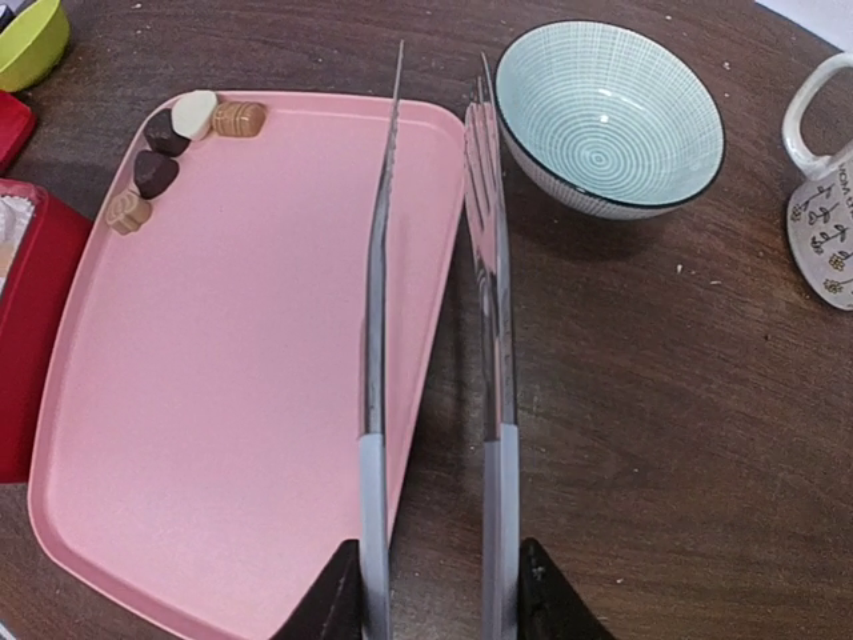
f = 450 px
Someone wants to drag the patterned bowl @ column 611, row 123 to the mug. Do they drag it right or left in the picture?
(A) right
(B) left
(A)
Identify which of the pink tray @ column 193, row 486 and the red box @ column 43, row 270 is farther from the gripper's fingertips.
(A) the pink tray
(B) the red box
(B)
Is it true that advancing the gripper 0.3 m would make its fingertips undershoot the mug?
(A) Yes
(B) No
(B)
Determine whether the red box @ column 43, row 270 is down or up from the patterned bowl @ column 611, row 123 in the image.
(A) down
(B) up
(A)
